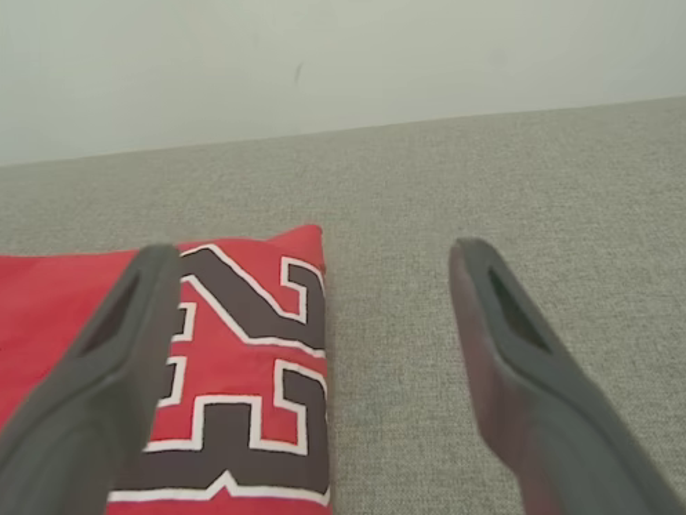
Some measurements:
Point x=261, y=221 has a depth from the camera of 352 mm.
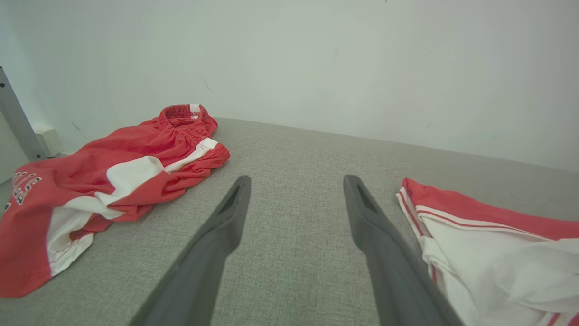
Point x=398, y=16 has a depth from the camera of 489 mm.
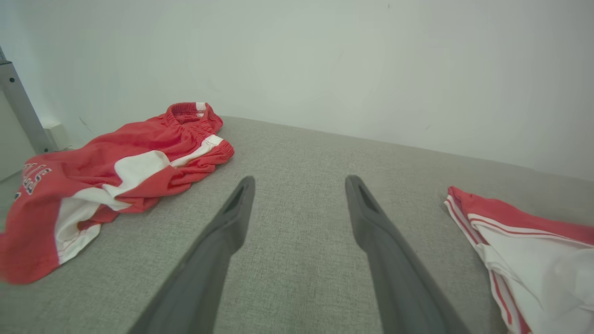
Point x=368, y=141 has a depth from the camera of 429 mm.
